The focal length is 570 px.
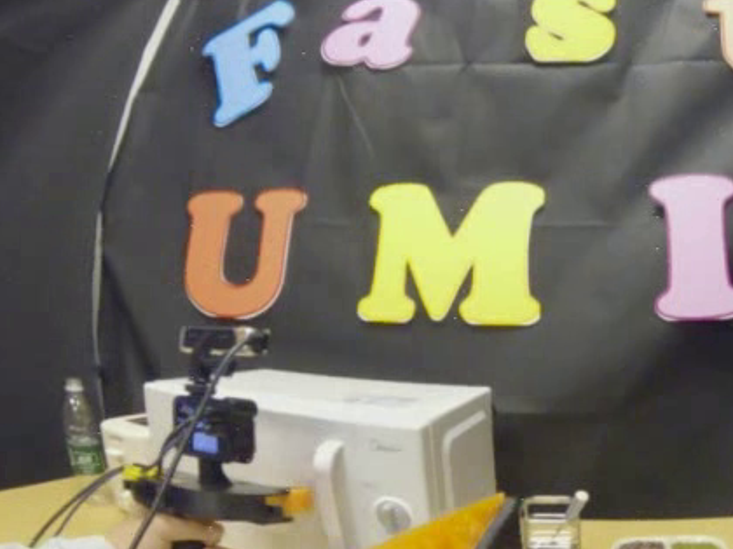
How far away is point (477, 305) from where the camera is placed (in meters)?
1.030

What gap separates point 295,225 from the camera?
120.0 cm

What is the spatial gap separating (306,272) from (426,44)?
0.623 meters

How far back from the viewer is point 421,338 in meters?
1.068

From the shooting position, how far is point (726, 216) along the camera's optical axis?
830mm

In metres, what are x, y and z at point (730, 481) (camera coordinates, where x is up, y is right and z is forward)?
(-0.436, 0.602, 0.764)

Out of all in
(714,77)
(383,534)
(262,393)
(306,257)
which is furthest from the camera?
(306,257)

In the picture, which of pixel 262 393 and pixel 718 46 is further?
pixel 718 46

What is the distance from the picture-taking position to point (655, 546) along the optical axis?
59.5cm

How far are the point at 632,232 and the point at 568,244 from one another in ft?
0.406

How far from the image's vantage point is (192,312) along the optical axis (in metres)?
1.229

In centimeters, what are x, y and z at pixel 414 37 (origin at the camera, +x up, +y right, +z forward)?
(61.2, 5.9, 119.9)

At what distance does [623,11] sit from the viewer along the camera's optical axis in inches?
39.59

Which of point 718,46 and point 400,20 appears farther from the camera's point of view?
point 400,20

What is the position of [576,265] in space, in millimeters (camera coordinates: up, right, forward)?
(19, 381, 958)

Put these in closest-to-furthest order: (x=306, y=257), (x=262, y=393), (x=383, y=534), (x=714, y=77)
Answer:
(x=383, y=534)
(x=262, y=393)
(x=714, y=77)
(x=306, y=257)

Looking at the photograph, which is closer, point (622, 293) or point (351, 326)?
point (622, 293)

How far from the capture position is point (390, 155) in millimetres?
1173

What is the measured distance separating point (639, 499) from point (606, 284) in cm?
45.7

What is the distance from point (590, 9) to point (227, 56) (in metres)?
0.932

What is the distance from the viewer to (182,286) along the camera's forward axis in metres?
1.250

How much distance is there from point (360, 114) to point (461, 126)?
24.7cm

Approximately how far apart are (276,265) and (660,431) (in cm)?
85.0
